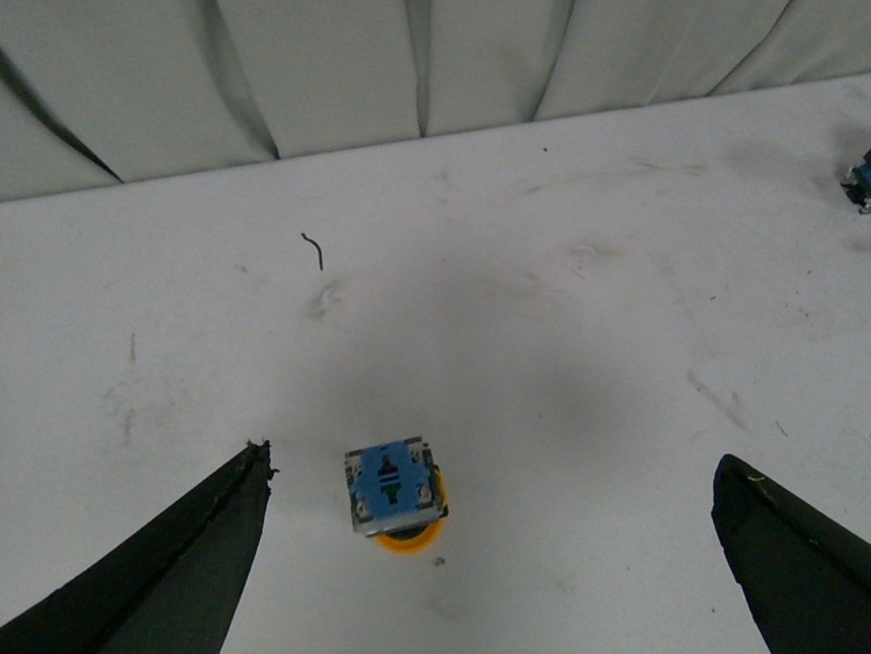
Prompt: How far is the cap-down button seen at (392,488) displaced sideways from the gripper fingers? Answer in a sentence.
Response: Seen from the wrist camera, the cap-down button seen at (392,488) is offset from the fingertips by 2.6 centimetres left.

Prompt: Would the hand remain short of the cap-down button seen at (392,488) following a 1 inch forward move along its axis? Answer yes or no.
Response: Yes.

